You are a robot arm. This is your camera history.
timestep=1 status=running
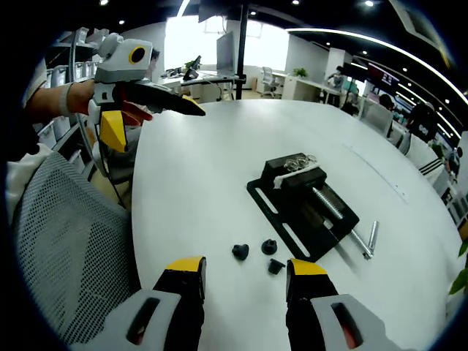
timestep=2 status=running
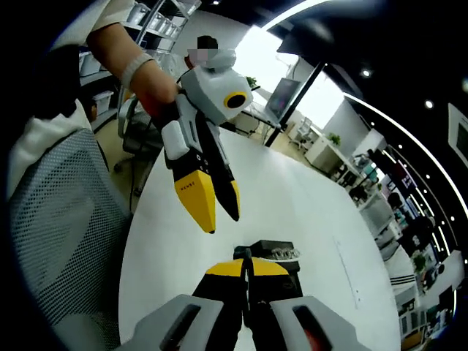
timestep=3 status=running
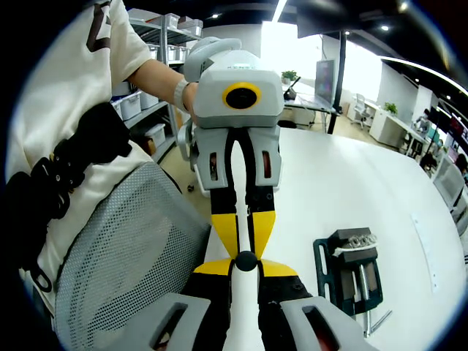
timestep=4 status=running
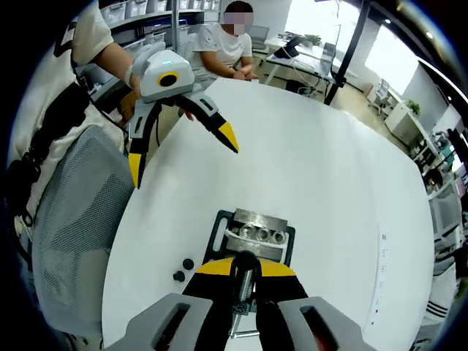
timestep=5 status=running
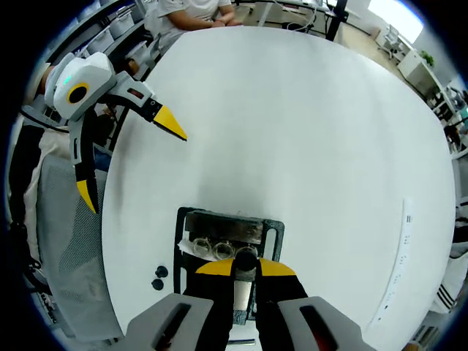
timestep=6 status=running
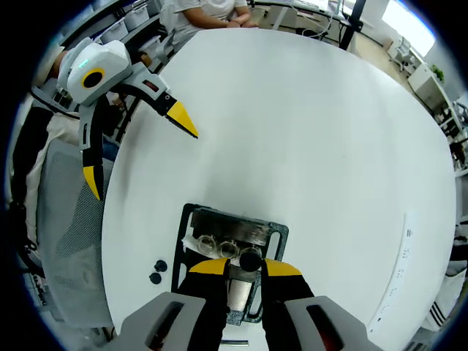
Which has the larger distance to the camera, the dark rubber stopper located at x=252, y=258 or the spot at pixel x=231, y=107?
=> the spot at pixel x=231, y=107
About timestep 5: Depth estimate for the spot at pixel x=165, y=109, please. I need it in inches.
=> 5.7 inches
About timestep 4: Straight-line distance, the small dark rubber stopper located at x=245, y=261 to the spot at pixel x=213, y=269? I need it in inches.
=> 1.3 inches
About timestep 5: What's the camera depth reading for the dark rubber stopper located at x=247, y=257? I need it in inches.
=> 4.8 inches
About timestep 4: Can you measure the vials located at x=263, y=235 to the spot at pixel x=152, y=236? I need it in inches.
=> 7.5 inches
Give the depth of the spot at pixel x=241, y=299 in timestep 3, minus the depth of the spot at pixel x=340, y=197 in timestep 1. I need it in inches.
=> -2.0 inches
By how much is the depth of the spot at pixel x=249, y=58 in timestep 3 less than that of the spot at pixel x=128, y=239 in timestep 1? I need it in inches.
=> 3.7 inches
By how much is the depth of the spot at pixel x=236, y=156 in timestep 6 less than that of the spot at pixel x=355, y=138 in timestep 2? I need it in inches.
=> 180.0 inches
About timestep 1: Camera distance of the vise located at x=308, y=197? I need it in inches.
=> 7.9 inches
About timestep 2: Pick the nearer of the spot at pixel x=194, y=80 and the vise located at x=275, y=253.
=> the spot at pixel x=194, y=80
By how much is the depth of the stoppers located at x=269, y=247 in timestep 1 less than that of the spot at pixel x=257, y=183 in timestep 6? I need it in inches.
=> 1.5 inches
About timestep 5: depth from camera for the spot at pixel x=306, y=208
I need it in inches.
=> 7.5 inches
